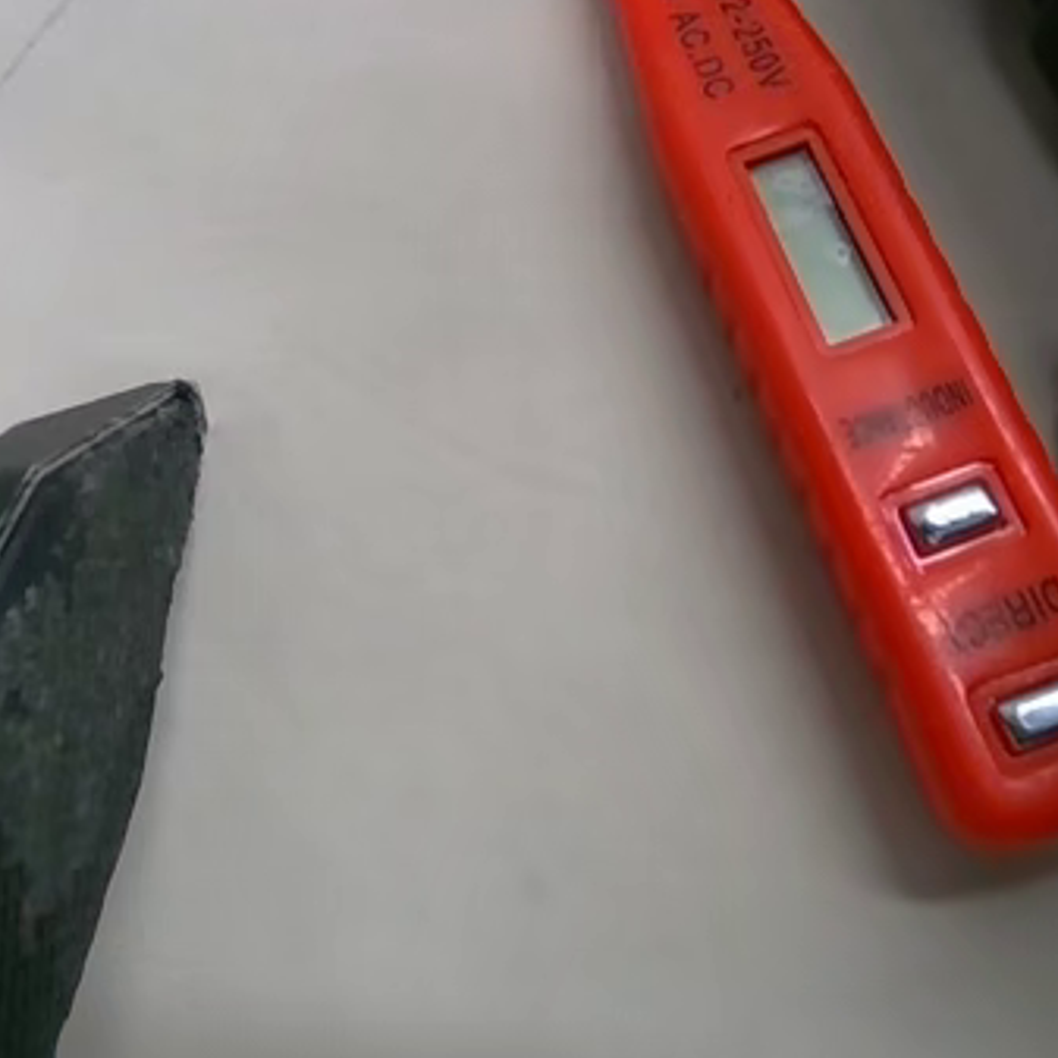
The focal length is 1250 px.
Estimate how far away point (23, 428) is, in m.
0.09
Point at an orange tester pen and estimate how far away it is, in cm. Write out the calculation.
Location: (833, 259)
Opposite edges: (708, 284), (902, 187)
Size in pixels = sqrt((902 - 708)**2 + (284 - 187)**2) = 217 px
Actual size ~ 1.7 cm
Distance from the camera = focal length * actual size / size in pixels = 1250 * 1.7 / 217 = 9.8 cm
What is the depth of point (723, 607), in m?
0.10
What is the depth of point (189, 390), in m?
0.10
